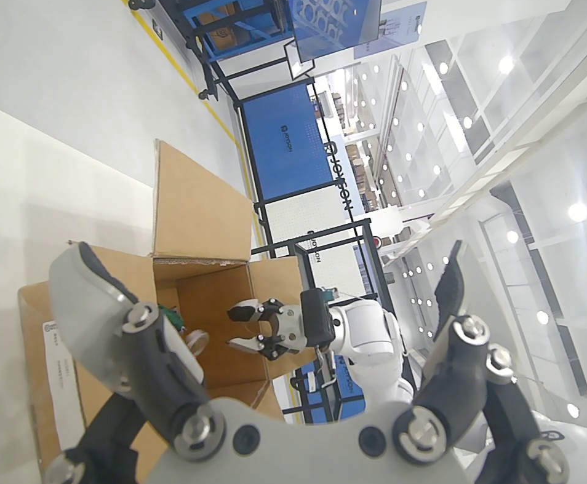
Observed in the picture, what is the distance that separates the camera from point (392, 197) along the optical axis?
5.988m

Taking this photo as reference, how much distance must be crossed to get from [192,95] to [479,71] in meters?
4.280

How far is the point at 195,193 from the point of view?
369 mm

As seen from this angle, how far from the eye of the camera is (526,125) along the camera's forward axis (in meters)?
3.731

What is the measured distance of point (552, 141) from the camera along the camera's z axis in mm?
3922

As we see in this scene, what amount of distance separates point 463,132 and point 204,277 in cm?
567.4

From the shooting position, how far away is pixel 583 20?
300.6cm

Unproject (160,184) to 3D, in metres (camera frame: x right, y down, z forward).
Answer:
(-0.133, -0.058, 0.300)

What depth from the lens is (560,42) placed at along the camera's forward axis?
331.0cm

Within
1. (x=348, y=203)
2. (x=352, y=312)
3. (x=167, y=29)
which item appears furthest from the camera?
(x=348, y=203)

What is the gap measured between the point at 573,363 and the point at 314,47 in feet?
18.649

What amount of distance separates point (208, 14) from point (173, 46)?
56.6cm

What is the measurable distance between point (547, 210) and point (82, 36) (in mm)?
5738

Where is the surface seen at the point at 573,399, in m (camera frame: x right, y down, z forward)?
(4.226, 2.401, 4.016)

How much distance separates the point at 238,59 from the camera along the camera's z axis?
3239mm

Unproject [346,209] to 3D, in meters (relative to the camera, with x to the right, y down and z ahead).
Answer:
(0.648, -0.397, 3.563)

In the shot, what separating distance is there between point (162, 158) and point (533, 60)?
5407mm

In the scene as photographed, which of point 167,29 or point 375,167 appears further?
point 375,167

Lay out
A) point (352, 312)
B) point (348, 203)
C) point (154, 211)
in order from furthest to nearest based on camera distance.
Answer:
point (348, 203) > point (352, 312) > point (154, 211)

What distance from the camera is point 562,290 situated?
4119 mm

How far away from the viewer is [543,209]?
13.997ft

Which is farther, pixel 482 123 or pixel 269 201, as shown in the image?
pixel 482 123
